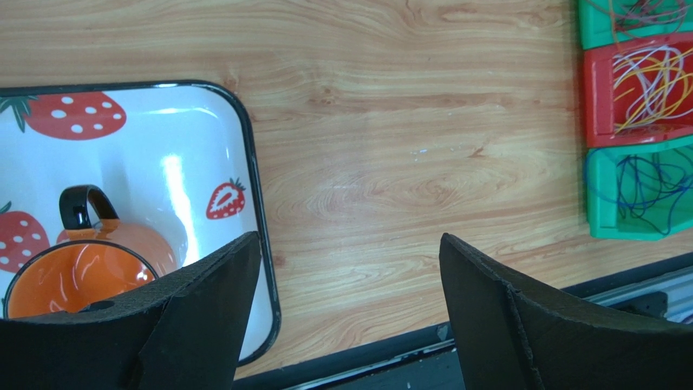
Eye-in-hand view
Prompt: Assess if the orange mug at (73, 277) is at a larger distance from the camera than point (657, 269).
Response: nope

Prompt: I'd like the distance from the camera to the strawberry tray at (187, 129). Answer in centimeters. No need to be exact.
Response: 31

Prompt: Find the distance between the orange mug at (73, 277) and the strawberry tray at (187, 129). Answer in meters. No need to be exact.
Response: 0.15

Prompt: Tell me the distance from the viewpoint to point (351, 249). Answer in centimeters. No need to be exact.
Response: 38

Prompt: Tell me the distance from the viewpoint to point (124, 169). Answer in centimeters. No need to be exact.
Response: 30

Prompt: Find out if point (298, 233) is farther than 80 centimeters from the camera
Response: nope

